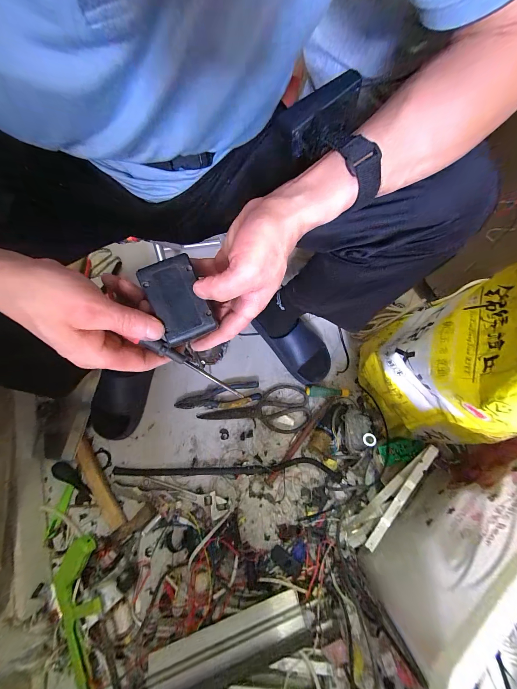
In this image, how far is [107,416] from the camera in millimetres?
537

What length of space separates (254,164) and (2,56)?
0.243m

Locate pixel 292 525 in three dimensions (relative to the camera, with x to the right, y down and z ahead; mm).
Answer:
(70, 376, 511)

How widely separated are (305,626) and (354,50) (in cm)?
89.5

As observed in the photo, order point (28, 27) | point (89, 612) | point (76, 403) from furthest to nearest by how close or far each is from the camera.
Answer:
point (76, 403) → point (89, 612) → point (28, 27)

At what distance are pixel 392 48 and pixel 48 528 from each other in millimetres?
988

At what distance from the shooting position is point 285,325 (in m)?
0.577

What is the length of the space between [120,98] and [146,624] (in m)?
0.751

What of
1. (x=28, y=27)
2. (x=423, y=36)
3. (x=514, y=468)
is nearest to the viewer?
(x=28, y=27)

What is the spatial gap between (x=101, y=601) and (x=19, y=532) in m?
0.201

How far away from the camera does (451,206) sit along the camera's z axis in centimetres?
24.6

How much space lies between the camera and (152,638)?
0.441 m

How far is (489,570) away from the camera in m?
0.263

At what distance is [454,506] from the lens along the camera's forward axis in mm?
383

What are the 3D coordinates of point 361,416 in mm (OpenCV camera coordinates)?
(232, 160, 551)

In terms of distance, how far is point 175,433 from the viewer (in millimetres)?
580

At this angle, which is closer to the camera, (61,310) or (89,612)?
(61,310)

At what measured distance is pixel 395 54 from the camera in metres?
0.319

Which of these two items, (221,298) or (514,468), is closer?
(221,298)

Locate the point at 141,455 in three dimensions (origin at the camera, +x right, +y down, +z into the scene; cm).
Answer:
(-26.7, 25.3, 55.9)

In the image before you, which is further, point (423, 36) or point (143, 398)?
point (143, 398)

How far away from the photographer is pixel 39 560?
1.545 ft

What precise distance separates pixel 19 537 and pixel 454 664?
0.655 m
